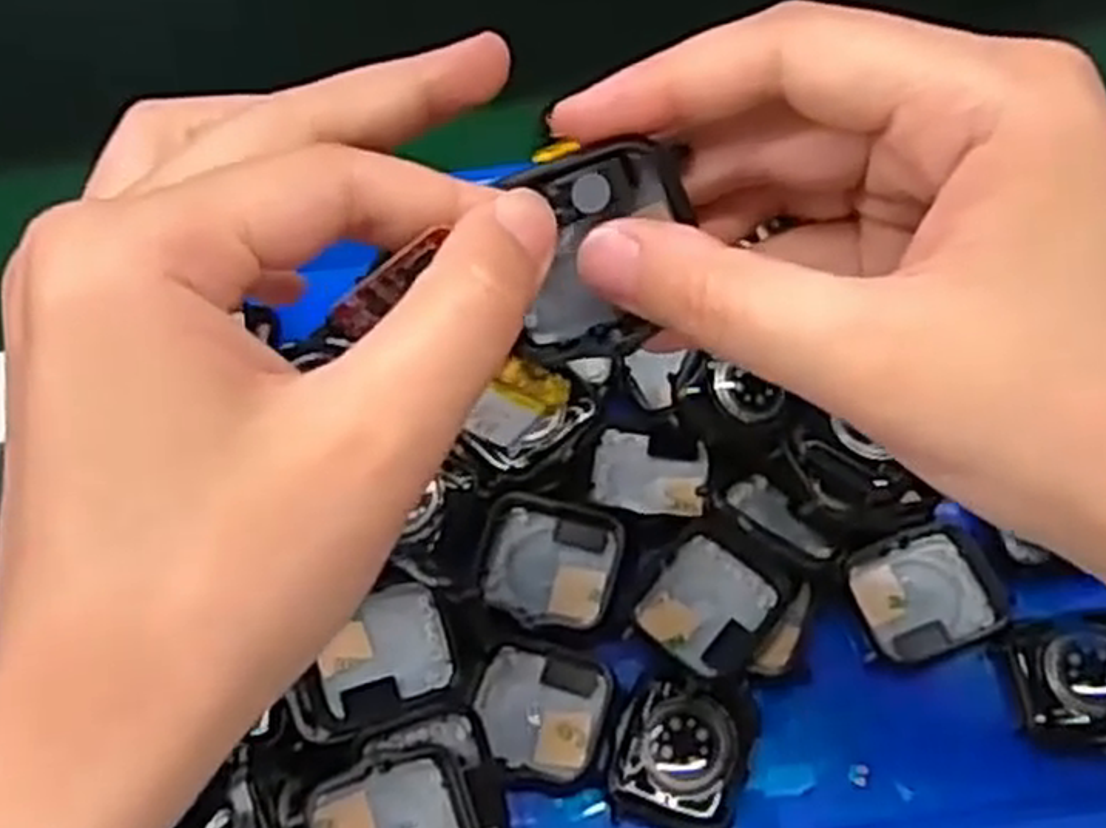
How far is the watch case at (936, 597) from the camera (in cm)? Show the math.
Edges: (859, 619), (991, 567)
Actual size ≈ 4.2 cm
Size in pixels = √((991 - 859)² + (619 - 567)²) = 142 px
Focal length ≈ 1140 px
Distance from the camera = focal length · actual size / size in pixels = 1140 · 4.2 / 142 = 33.7 cm
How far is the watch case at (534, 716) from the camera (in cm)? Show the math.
Edges: (542, 648), (542, 787)
Actual size ≈ 3.9 cm
Size in pixels = 787 - 648 = 139 px
Distance from the camera = focal length · actual size / size in pixels = 1140 · 3.9 / 139 = 32.0 cm
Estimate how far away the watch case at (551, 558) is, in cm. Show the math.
Edges: (481, 555), (618, 583)
Actual size ≈ 4.1 cm
Size in pixels = √((618 - 481)² + (583 - 555)²) = 140 px
Distance from the camera = focal length · actual size / size in pixels = 1140 · 4.1 / 140 = 33.4 cm
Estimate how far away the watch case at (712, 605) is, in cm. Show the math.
Edges: (748, 550), (674, 662)
Actual size ≈ 3.9 cm
Size in pixels = √((748 - 674)² + (662 - 550)²) = 134 px
Distance from the camera = focal length · actual size / size in pixels = 1140 · 3.9 / 134 = 33.2 cm
